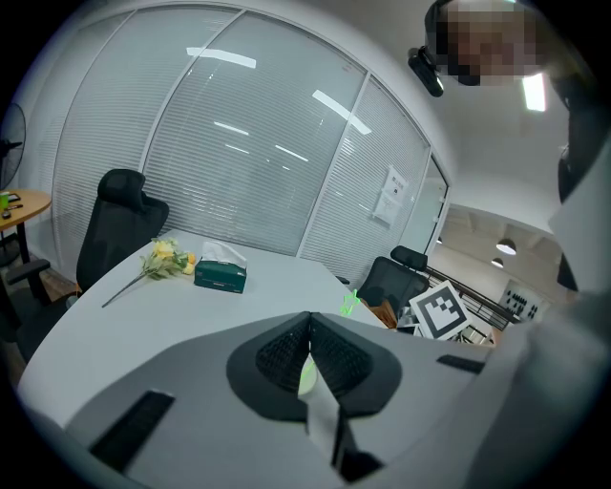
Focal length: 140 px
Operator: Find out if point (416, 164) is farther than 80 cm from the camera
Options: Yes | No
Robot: Yes
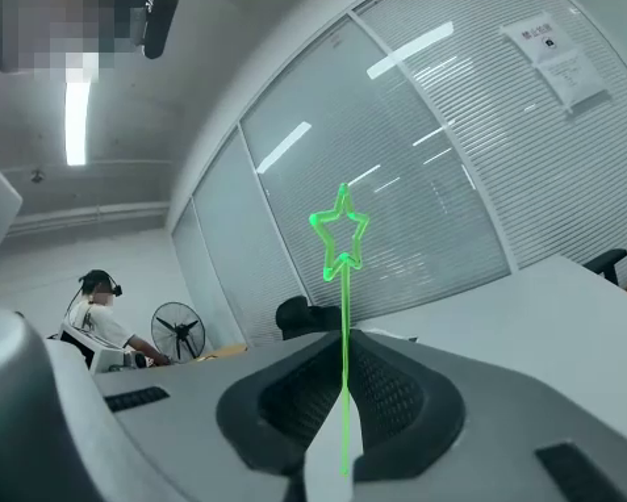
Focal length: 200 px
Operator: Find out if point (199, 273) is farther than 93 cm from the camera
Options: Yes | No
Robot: Yes
